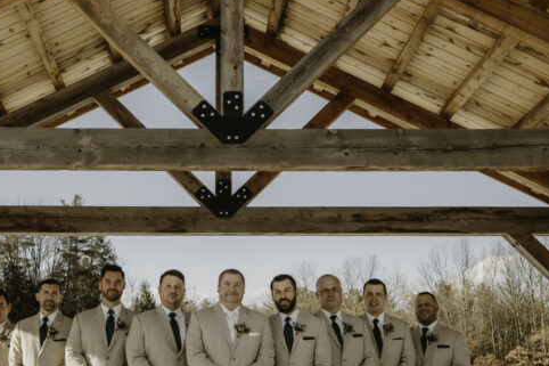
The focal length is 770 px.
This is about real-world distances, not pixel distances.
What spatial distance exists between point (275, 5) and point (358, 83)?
122cm

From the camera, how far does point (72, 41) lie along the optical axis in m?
7.24

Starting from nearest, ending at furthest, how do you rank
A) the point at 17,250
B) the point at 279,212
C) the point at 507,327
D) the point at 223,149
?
1. the point at 223,149
2. the point at 279,212
3. the point at 17,250
4. the point at 507,327

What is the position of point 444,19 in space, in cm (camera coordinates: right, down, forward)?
(141, -136, 656)

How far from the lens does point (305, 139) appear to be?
531cm

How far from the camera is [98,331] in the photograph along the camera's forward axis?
5.35m

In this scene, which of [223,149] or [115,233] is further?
[115,233]

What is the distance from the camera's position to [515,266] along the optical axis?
36108mm

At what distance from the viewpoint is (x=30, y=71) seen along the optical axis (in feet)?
24.3

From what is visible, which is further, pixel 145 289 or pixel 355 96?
pixel 145 289

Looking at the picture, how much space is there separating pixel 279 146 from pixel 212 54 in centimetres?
376

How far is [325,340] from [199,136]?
1.64 m

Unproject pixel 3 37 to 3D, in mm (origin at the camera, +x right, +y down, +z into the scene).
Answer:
(-2354, -1268, 6601)

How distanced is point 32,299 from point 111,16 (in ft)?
71.5

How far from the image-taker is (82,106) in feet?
26.9

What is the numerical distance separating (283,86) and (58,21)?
2.56 m

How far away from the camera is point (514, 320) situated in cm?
3423

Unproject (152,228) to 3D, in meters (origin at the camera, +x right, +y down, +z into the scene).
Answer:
(-1.20, 0.44, 7.47)

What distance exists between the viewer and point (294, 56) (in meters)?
8.41

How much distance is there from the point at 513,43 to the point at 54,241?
1000 inches

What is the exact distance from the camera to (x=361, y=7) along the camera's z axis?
18.6 feet

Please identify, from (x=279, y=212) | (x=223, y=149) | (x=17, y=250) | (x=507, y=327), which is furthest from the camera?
(x=507, y=327)

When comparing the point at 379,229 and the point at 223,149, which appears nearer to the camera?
the point at 223,149
